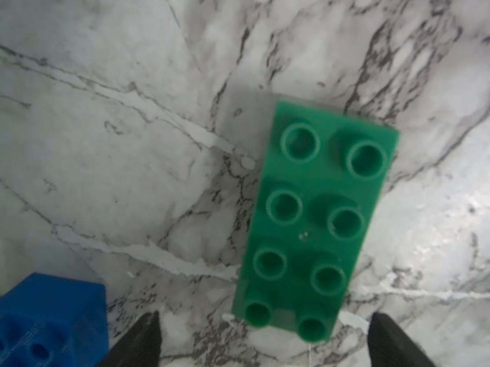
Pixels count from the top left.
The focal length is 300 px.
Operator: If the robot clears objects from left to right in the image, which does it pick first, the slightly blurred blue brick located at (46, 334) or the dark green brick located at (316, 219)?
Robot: The slightly blurred blue brick.
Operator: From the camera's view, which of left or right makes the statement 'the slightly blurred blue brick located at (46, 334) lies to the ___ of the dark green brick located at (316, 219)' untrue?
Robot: Right.
